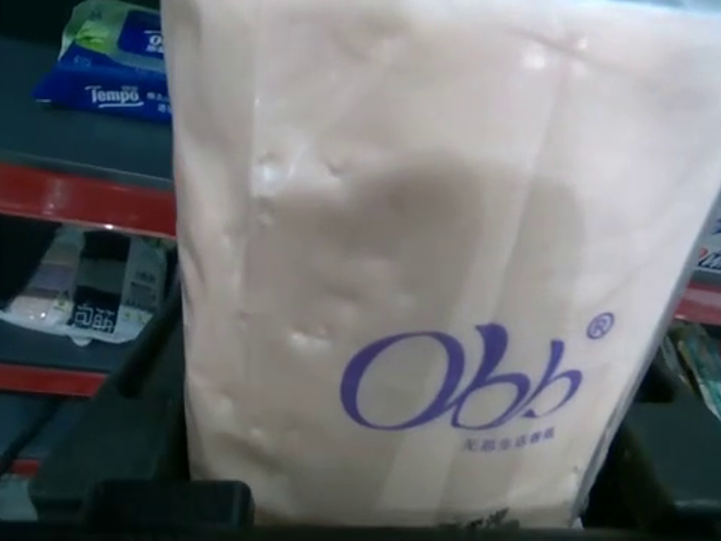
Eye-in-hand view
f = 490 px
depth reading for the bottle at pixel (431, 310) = Not visible
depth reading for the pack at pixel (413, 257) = 2.3 inches
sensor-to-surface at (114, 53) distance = 14.7 inches
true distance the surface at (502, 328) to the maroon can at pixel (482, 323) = Maroon can not visible
